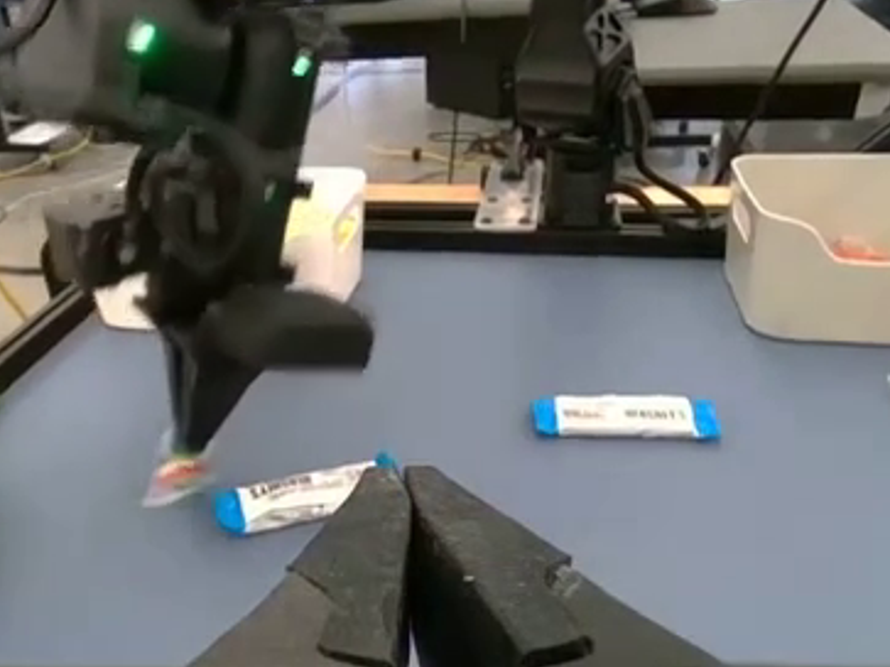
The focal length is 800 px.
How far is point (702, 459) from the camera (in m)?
0.401
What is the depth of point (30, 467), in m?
0.442
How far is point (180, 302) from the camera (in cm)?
36.8
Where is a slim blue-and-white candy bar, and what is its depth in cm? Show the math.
Pixel: (572, 415)
Edge pixels: (532, 413), (714, 418)
Size in pixels = √((714 − 532)² + (418 − 413)²) = 182 px
Physical size ≈ 9.3 cm
Distance from the camera = focal length × physical size / size in pixels = 800 × 9.3 / 182 = 40.9 cm
